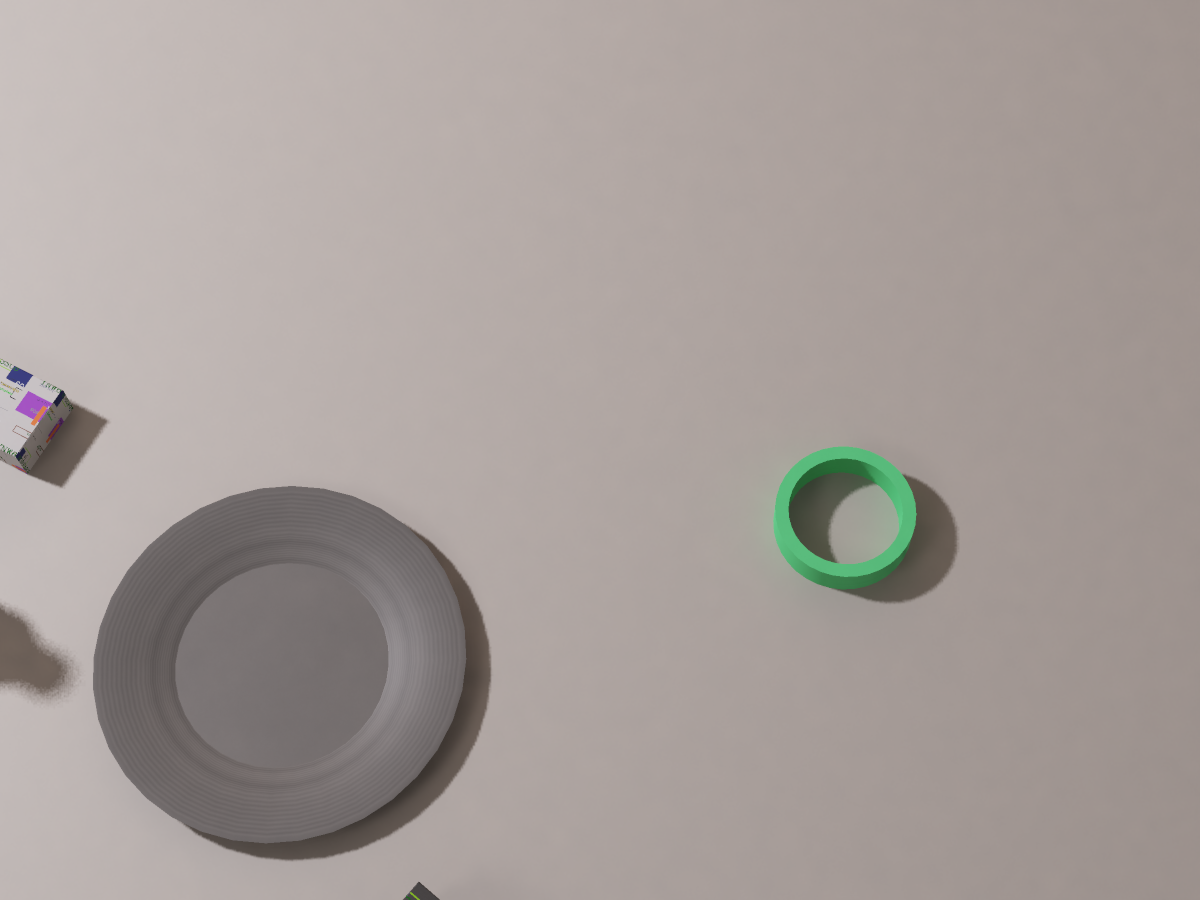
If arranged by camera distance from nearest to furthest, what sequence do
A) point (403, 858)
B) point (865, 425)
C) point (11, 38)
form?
point (403, 858) → point (865, 425) → point (11, 38)

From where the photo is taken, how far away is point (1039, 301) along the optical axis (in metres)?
1.531

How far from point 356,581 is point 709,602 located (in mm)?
236

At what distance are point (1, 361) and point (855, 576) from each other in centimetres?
60.2

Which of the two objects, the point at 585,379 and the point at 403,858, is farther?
the point at 585,379

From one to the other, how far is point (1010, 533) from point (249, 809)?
1.755ft

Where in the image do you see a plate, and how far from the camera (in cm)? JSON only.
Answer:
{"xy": [279, 664], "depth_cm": 143.1}

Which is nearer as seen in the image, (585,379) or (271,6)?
(585,379)

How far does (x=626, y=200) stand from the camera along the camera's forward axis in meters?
1.572

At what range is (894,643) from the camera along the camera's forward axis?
1432 mm

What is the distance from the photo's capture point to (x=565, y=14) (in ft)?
5.373

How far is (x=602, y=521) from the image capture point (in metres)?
1.471

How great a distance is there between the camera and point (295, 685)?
1.425 m

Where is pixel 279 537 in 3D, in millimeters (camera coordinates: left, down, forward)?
(216, 59, 1461)

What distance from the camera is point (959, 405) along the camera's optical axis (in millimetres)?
1500

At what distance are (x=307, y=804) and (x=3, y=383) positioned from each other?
367 mm

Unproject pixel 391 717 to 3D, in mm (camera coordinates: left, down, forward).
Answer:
(136, 174, 1410)

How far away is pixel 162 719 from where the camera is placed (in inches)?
55.60
